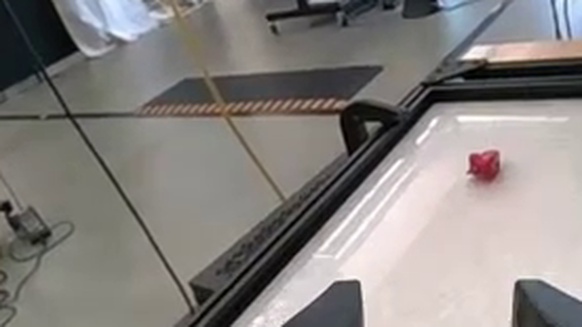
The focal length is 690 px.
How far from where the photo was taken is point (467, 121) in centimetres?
73.4

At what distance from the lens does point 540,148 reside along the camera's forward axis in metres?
0.630

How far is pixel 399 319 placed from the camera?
0.476 metres

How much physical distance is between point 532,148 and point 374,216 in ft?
0.552

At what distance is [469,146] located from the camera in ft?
2.234

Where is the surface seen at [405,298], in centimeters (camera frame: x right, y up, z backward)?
(8.6, -10.0, -49.6)

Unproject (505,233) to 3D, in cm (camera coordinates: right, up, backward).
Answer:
(17.2, -5.6, -52.9)

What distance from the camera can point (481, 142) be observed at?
2.222 feet

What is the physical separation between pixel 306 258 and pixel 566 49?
44.6 cm

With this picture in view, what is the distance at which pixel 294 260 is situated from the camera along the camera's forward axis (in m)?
0.593

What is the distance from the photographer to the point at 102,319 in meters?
2.189

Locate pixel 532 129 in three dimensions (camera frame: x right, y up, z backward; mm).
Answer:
(244, 34, -670)

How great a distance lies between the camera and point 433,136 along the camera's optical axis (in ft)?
2.389

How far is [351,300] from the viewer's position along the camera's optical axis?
0.311 ft
